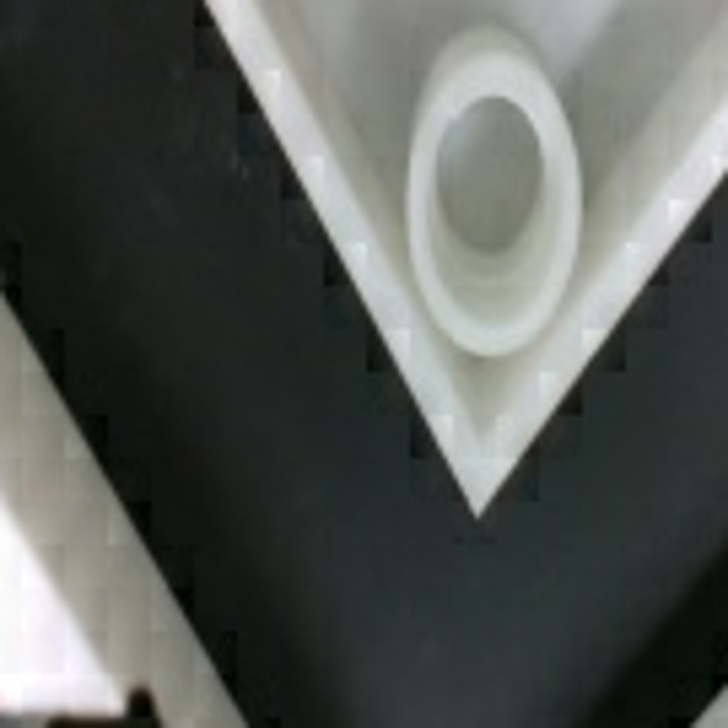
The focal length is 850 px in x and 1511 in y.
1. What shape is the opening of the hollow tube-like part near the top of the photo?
The opening is round, looking like an oval from this angle.
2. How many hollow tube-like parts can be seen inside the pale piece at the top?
There is one hollow tube-like part.
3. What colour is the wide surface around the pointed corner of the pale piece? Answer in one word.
Black
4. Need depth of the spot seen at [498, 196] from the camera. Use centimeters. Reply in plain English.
18.3 cm or so.
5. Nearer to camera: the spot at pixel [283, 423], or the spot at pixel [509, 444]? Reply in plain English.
The spot at pixel [509, 444] is closest.
